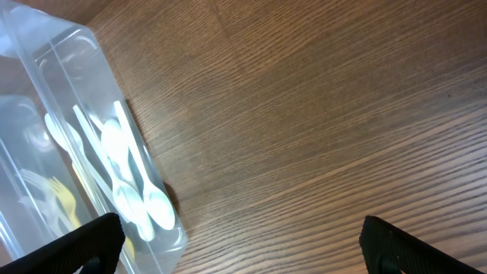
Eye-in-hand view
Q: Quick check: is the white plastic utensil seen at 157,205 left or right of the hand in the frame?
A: left
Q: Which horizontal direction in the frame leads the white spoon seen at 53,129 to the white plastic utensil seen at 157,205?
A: right
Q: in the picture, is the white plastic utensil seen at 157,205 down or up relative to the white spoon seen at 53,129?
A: down
